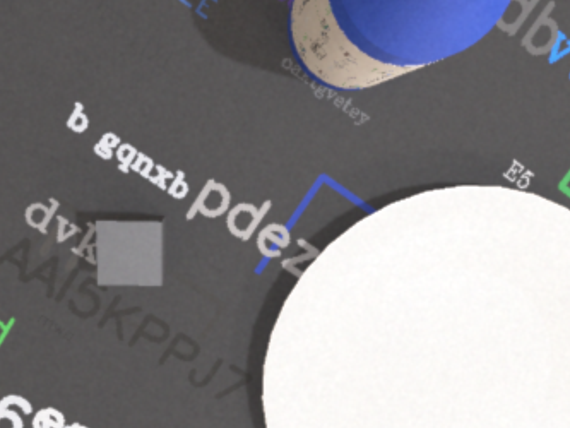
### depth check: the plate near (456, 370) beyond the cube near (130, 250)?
Yes.

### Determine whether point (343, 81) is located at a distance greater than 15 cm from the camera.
Yes.

